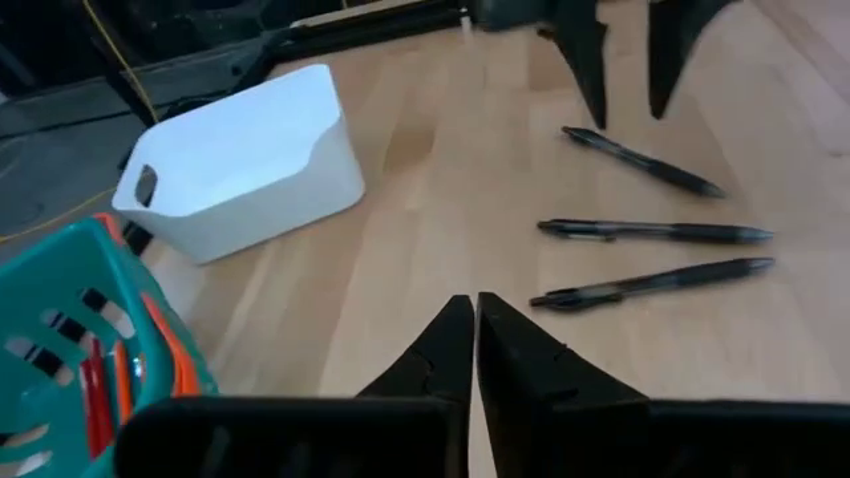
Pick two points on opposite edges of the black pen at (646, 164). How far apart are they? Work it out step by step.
Actual size ~ 13.8 cm
Edges: (562, 128), (723, 197)
Apparent size = sqrt((723 - 562)**2 + (197 - 128)**2) = 175 px
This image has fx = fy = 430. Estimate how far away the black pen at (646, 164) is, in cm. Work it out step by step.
Distance = focal length * actual size / apparent size = 430 * 13.8 / 175 = 33.9 cm
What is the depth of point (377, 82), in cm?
54.6
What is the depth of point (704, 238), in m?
0.275
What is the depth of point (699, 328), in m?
0.240
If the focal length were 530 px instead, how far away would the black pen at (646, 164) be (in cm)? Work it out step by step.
Distance = focal length * actual size / apparent size = 530 * 13.8 / 175 = 41.8 cm
